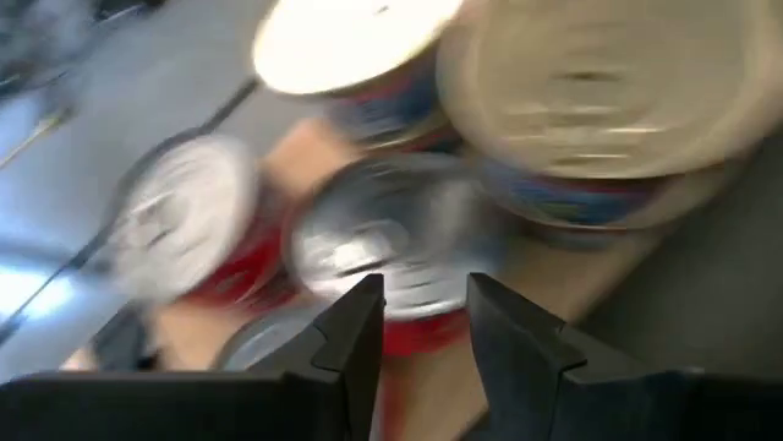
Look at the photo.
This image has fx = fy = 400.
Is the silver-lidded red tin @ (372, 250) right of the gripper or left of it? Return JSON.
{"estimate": "left"}
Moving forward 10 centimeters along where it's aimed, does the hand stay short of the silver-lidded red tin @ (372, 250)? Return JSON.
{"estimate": false}
